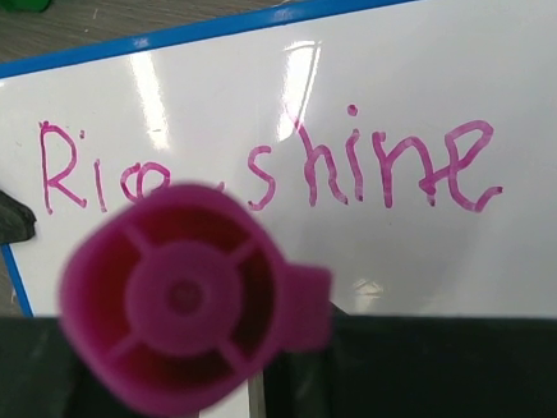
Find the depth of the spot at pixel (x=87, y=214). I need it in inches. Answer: It's about 8.1 in away.
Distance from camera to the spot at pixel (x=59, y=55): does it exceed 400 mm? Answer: No
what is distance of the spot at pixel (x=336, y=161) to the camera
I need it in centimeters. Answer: It's 16.2 cm away.
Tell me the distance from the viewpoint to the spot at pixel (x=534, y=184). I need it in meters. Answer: Roughly 0.147 m.
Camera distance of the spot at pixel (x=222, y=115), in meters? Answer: Close to 0.169 m.
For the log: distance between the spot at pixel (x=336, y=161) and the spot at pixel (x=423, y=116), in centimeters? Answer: 3.0 cm
